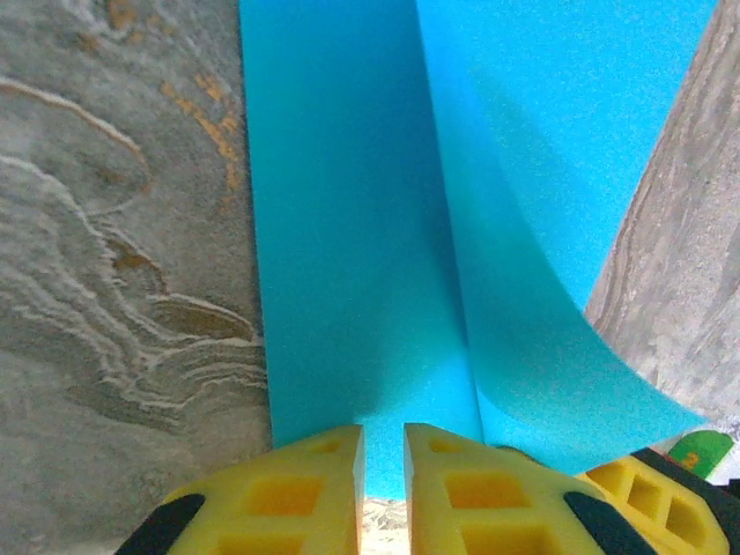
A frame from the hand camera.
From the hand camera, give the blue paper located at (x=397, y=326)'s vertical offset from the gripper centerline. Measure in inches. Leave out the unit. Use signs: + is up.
+1.0
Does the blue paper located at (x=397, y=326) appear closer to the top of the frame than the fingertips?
yes
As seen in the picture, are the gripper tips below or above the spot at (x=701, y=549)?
above
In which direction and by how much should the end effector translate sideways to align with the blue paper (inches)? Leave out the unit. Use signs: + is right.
+0.1
